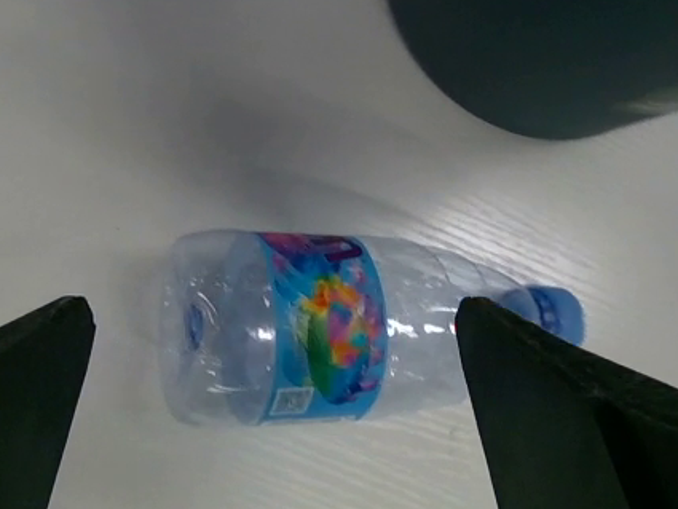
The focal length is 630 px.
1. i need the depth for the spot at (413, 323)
10.2 inches.
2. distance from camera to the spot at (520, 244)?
11.2 inches.
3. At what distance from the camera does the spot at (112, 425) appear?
9.2 inches.
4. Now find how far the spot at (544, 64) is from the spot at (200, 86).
5.2 inches.
